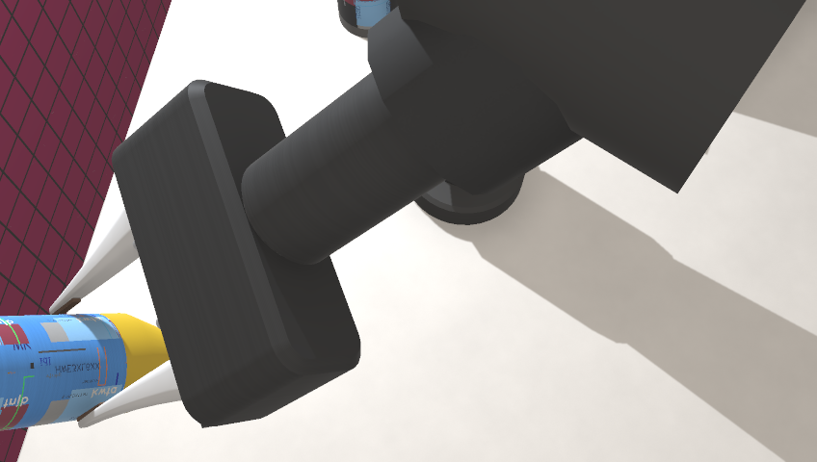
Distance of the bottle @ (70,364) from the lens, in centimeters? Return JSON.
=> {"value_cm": 37.4}
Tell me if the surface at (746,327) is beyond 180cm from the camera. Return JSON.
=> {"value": false}
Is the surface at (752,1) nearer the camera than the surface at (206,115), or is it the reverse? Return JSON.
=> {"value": "surface at (752,1)"}
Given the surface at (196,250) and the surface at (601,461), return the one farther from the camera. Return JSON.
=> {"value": "surface at (601,461)"}
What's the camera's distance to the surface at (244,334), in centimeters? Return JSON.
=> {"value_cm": 30.4}
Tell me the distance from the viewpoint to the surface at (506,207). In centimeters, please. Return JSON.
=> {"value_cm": 83.4}
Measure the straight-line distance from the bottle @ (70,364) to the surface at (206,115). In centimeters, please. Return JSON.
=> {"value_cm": 13.1}
